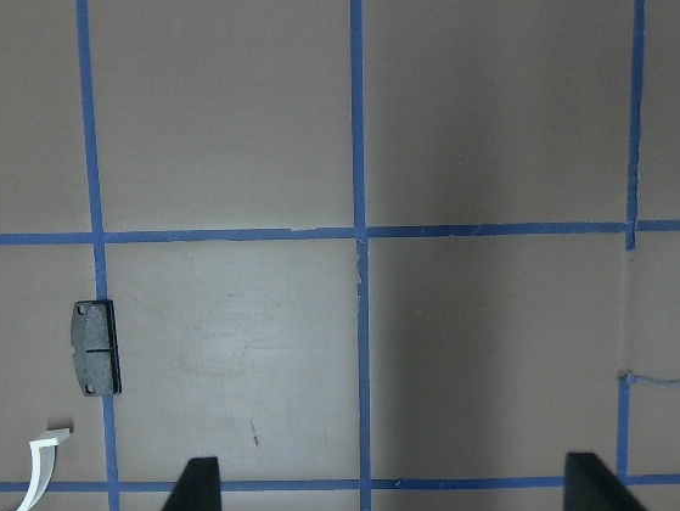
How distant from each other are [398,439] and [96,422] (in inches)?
11.22

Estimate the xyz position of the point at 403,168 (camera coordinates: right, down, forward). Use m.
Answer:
(0.056, -0.077, 0.503)

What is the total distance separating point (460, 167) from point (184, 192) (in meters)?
0.248

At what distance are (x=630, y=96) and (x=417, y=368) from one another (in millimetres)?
305

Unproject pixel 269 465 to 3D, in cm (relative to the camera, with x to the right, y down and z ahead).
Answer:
(-6.7, 19.9, 53.2)

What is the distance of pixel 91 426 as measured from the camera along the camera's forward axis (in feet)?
1.747

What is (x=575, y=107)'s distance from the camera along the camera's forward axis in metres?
0.494

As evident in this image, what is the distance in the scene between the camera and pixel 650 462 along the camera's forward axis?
1.717 feet

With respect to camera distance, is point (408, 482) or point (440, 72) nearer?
point (440, 72)

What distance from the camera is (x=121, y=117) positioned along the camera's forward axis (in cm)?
50.5

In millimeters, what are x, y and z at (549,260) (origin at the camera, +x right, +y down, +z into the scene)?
(189, 5, 507)

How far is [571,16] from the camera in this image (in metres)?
0.487

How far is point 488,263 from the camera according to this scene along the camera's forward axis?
0.509 m

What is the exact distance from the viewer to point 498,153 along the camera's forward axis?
50.0 cm

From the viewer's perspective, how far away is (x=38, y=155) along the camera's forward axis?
51.0cm

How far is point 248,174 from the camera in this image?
0.507m

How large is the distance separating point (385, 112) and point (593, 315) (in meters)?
0.263

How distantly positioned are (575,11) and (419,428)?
15.60 inches

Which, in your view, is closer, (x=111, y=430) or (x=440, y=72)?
(x=440, y=72)

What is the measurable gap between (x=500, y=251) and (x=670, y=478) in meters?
0.272
